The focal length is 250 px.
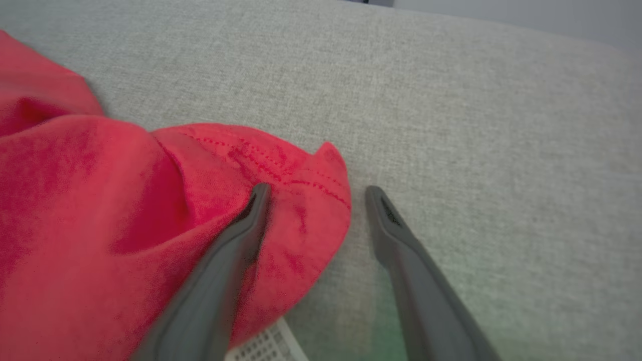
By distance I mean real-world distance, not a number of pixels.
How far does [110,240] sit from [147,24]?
0.449ft

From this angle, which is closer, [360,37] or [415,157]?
[415,157]

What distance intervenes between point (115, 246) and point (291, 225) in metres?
0.052

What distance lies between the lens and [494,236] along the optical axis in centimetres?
8.9

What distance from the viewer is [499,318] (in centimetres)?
7.9

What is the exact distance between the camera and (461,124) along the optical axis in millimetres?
107

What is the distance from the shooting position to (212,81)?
0.120 metres

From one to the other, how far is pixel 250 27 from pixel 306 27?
3.2cm

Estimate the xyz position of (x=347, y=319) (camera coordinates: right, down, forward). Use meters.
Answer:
(0.009, 0.047, 0.080)

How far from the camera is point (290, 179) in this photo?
0.097m

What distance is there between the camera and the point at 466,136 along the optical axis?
10.5 cm

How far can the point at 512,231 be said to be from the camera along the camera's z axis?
89 millimetres

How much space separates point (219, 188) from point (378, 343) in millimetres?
75

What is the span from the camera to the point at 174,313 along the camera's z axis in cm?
5.7

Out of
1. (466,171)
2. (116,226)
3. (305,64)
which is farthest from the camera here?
(305,64)

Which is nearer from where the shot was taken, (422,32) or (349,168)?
(349,168)

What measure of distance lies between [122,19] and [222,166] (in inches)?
5.35

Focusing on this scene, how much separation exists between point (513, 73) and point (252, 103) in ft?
0.426

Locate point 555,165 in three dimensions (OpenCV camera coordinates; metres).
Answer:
(0.099, -0.004, 0.099)

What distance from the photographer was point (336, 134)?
10.6cm

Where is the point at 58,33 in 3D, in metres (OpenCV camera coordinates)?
(-0.162, -0.089, 0.142)

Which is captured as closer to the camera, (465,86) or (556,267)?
(556,267)

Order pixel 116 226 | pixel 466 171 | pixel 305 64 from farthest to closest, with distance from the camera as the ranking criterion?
pixel 305 64
pixel 466 171
pixel 116 226
